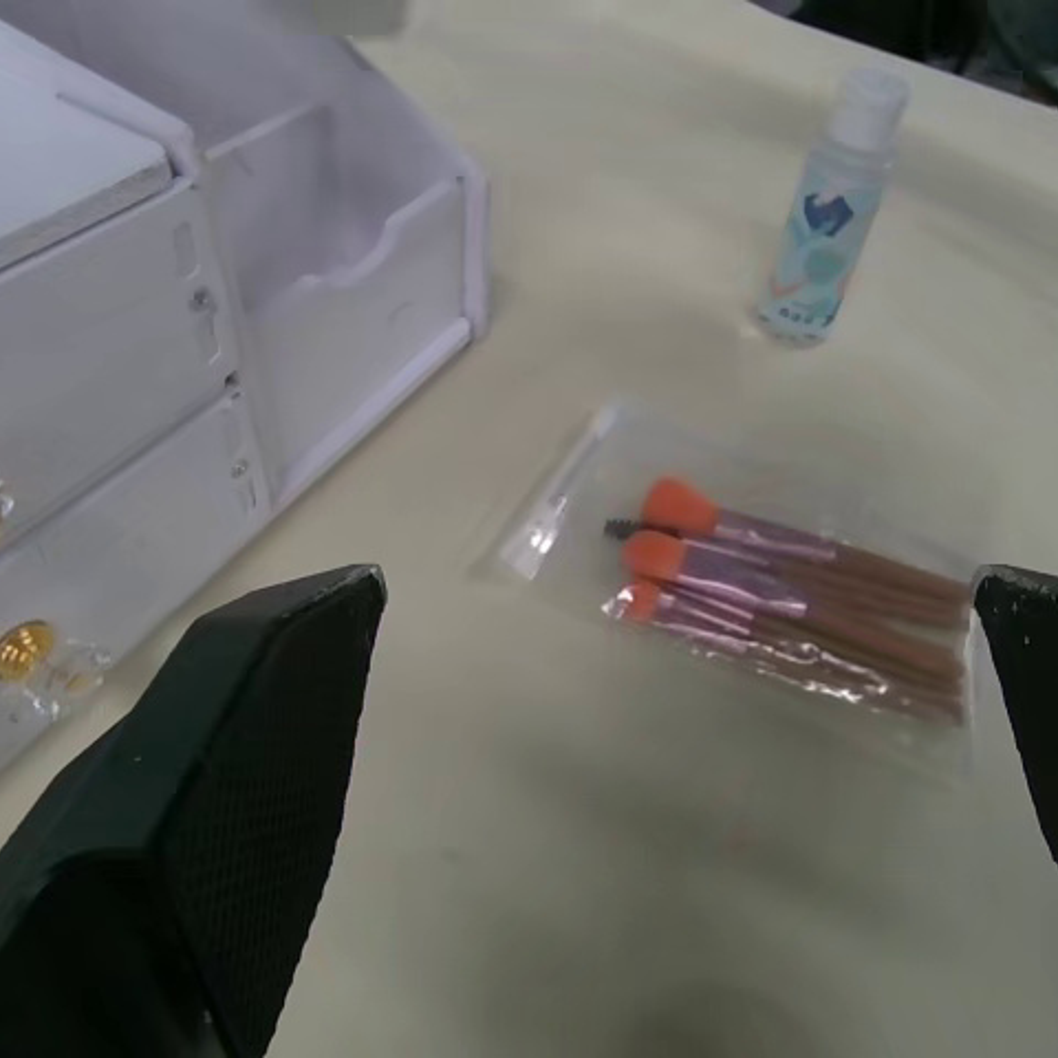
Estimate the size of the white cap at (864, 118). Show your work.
Real span ≈ 2.8 cm
Opposite edges: (855, 146), (881, 71)
Span in the image = √((881 − 855)² + (146 − 71)²) = 79 px
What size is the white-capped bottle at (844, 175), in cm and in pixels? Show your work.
Real span ≈ 10.2 cm
Opposite edges: (788, 340), (881, 72)
Span in the image = √((881 − 788)² + (340 − 72)²) = 284 px
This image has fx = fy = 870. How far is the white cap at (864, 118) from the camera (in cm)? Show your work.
Distance = focal length × real span / span in the image = 870 × 2.8 / 79 = 30.8 cm
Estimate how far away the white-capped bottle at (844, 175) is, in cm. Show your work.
Distance = focal length × real span / span in the image = 870 × 10.2 / 284 = 31.2 cm
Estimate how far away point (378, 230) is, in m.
0.282
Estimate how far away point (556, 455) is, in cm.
30.1
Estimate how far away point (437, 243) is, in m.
0.287
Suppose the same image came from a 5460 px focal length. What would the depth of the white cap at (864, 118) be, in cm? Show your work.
Distance = focal length × real span / span in the image = 5460 × 2.8 / 79 = 193.5 cm
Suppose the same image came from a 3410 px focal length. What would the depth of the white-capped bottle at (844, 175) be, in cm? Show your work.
Distance = focal length × real span / span in the image = 3410 × 10.2 / 284 = 122.5 cm
